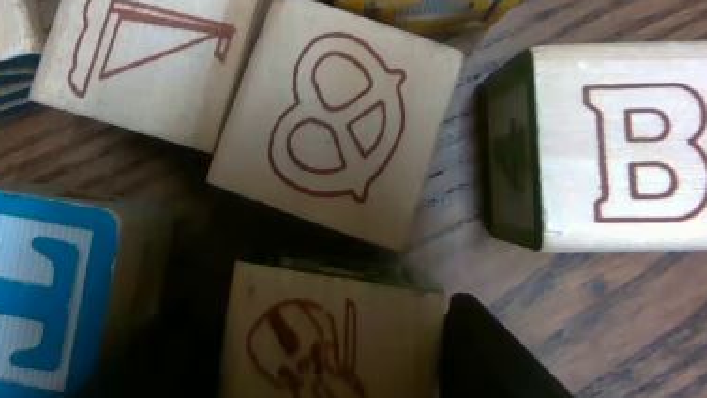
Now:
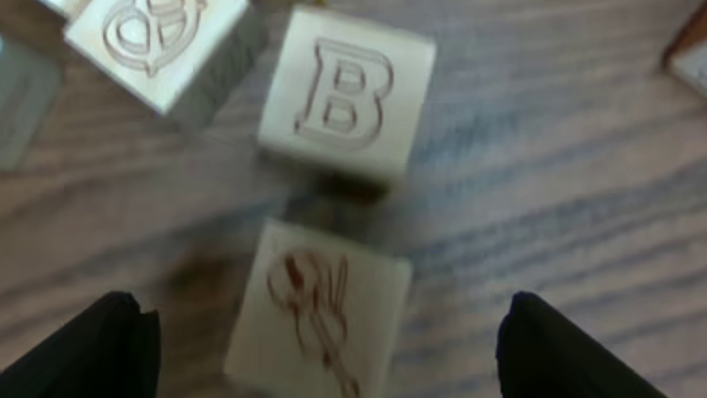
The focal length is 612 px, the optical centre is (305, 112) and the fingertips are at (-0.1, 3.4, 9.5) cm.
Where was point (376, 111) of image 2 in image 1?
[699, 160]
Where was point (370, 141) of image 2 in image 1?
[706, 201]
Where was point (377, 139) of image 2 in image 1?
out of view
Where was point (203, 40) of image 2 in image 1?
[423, 127]
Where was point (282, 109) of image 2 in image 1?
[569, 195]
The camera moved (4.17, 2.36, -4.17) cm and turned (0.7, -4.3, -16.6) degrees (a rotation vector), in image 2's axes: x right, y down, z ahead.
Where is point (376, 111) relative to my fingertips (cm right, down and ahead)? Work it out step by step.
Match in image 1: (699, 160)
Lens distortion: small
Without the rotation = (699, 160) rotated by (-0.7, 4.3, 16.6) degrees = (734, 294)
Parallax in x = 734 - 376 = 358 px
Pixels from centre = 734 - 305 = 429 px
Depth = (focal length · move right - pixels from centre · move ahead) / parallax = (612 · 4.17 - 429 · (-4.17)) / 358 = (2552.04 - (-1788.93)) / 358 = 4340.97 / 358 = 12.1 cm
Right of the camera = (x - centre x) · depth / focal length = (376 - 305) · 12.1 / 612 = 1.4 cm
Down from the camera = (y - centre y) · depth / focal length = (111 - 112) · 12.1 / 612 = 0.0 cm
Offset = (right, down, depth) - fingertips = (1.4, 0.0, 12.1) - (-0.1, 3.4, 9.5) = (1.5, -3.4, 2.6) cm
Would the fingertips close on that exact spot? no
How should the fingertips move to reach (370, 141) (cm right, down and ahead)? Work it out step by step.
Match in image 1: (706, 201)
Lens distortion: small
Without the rotation = (706, 201) rotated by (-0.7, 4.3, 16.6) degrees = (729, 337)
Parallax in x = 729 - 370 = 359 px
Pixels from centre = 729 - 305 = 424 px
Depth = (focal length · move right - pixels from centre · move ahead) / parallax = (612 · 4.17 - 424 · (-4.17)) / 359 = (2552.04 - (-1768.08)) / 359 = 4320.12 / 359 = 12.0 cm
Right of the camera = (x - centre x) · depth / focal length = (370 - 305) · 12.0 / 612 = 1.3 cm
Down from the camera = (y - centre y) · depth / focal length = (141 - 112) · 12.0 / 612 = 0.6 cm
Offset = (right, down, depth) - fingertips = (1.3, 0.6, 12.0) - (-0.1, 3.4, 9.5) = (1.4, -2.8, 2.5) cm
Would the fingertips close on that exact spot? no
